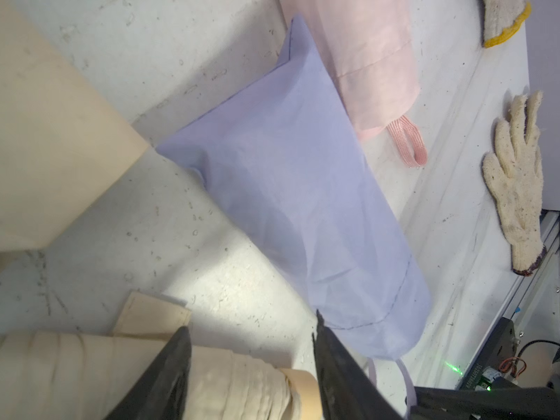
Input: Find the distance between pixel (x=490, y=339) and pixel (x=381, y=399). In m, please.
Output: 0.393 m
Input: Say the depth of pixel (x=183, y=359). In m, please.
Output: 0.082 m
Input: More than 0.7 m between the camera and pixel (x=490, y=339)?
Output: no
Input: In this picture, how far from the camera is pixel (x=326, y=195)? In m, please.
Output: 0.106 m
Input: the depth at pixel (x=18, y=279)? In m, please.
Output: 0.081 m
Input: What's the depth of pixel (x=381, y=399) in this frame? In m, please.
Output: 0.065 m
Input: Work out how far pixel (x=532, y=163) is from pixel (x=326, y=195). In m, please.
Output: 0.376 m
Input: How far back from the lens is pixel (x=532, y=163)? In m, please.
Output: 0.331 m
